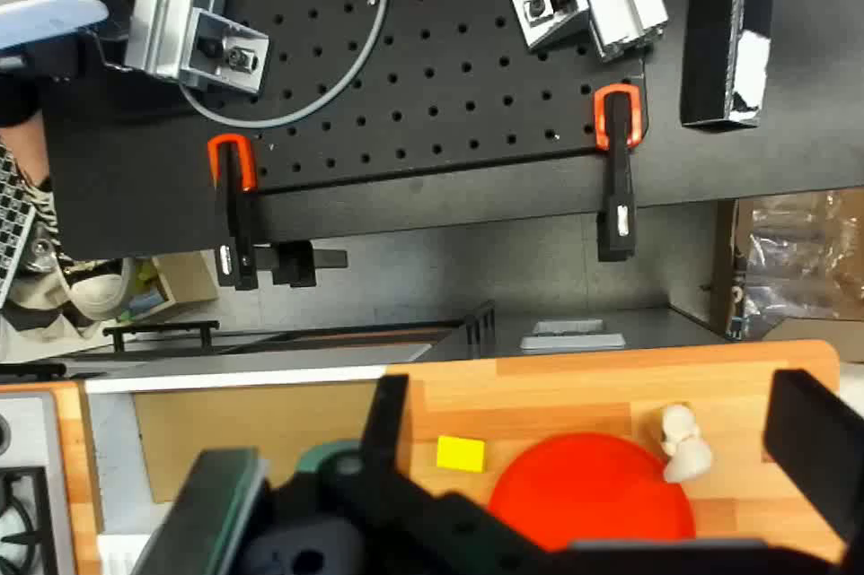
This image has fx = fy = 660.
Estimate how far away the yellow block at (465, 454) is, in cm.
60.3
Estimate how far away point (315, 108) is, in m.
0.462
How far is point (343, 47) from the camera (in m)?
0.457
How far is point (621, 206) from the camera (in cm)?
42.8
